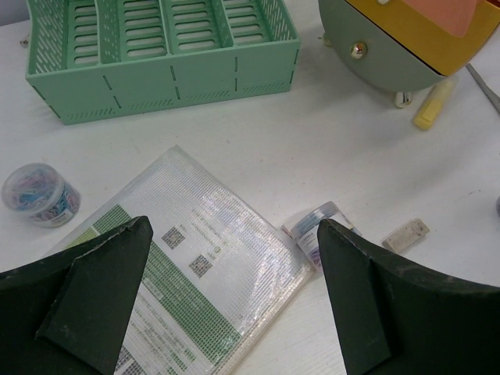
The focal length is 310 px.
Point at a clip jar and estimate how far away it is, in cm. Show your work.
Position in the image: (41, 194)
Edges: (27, 218), (57, 171)
Span in the image = √((57 − 27)² + (218 − 171)²) = 56 px
True span ≈ 5.7 cm
Distance = focal length × true span ÷ span in the image = 310 × 5.7 ÷ 56 = 31.6 cm
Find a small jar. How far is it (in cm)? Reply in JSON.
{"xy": [307, 231], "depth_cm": 32.1}
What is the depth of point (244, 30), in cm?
50.2
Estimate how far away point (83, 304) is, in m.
0.091
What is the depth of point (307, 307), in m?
0.331
